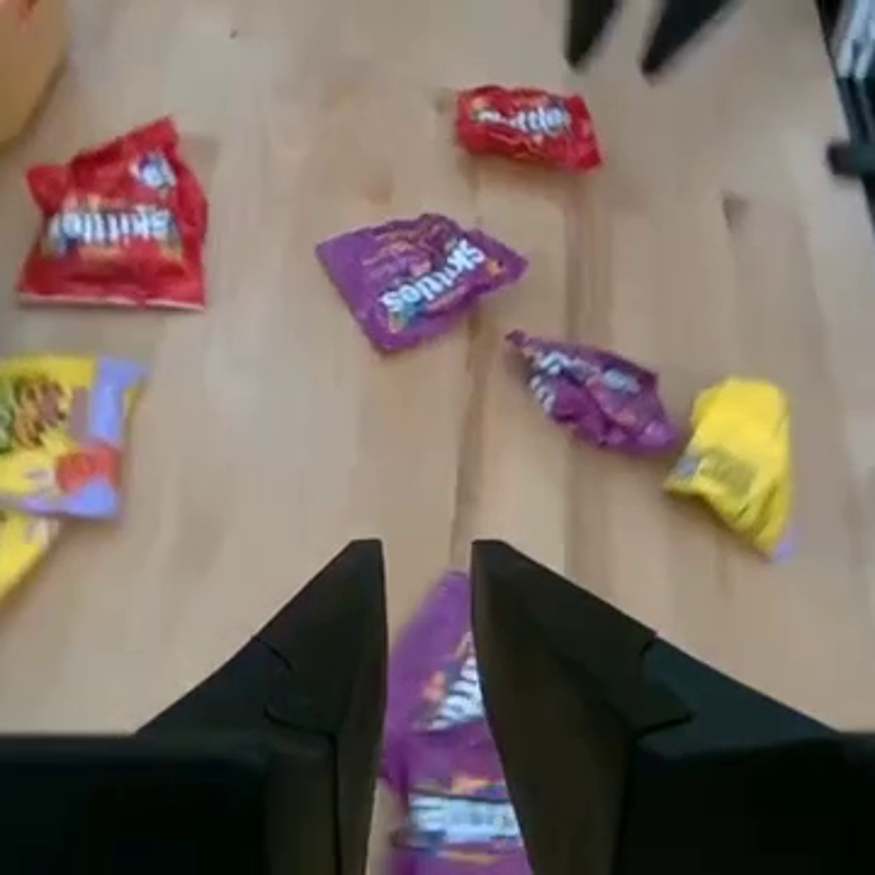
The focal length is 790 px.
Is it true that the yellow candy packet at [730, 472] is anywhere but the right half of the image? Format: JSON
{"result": "no"}
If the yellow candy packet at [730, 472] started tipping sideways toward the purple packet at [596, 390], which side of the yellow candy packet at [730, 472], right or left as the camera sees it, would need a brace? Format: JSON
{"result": "left"}
